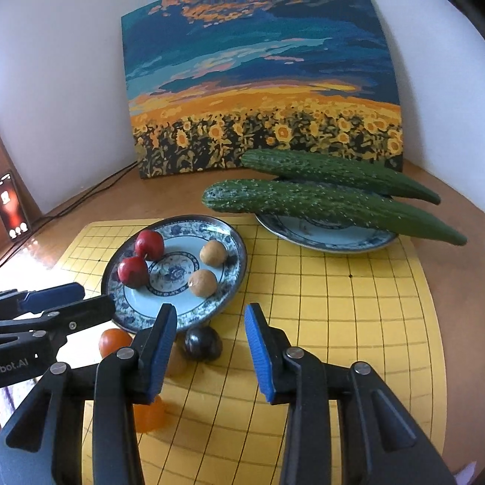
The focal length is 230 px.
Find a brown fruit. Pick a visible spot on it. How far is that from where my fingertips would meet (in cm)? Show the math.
Where the fingertips would meet: at (214, 312), depth ≈ 12.9 cm
Brown fruit: at (202, 282), depth ≈ 18.1 cm
Ahead = object depth - fingertip depth = 18.1 - 12.9 = 5.2 cm
Right of the fingertips ≈ -0.9 cm
Down from the fingertips ≈ -1.0 cm
Distance = √(ahead² + right² + down²) = √(5.2² + (-0.9)² + (-1.0)²) = 5.4 cm
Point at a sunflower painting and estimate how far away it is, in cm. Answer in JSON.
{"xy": [222, 80], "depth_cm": 30.2}
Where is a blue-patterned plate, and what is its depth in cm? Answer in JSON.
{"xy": [185, 234], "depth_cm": 25.8}
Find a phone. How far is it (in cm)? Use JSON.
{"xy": [19, 218], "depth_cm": 39.2}
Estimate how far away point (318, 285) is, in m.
0.18
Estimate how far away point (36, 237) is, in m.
0.39
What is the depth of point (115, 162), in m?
0.48
